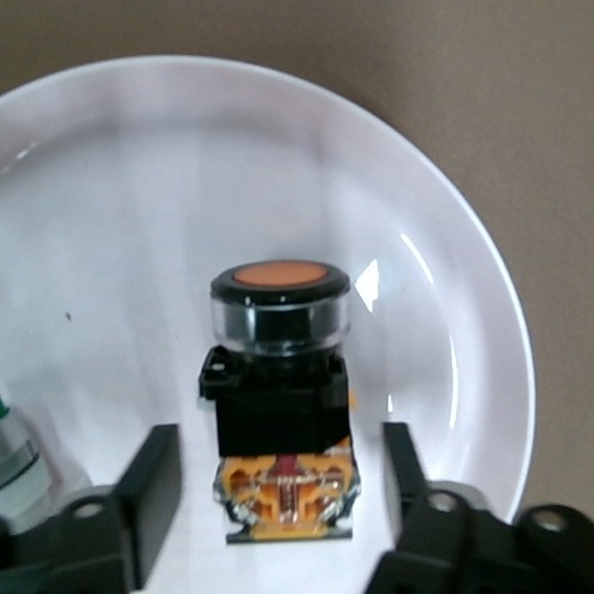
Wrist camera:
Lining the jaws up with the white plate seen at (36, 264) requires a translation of 6.7 centimeters left and 5.4 centimeters up.
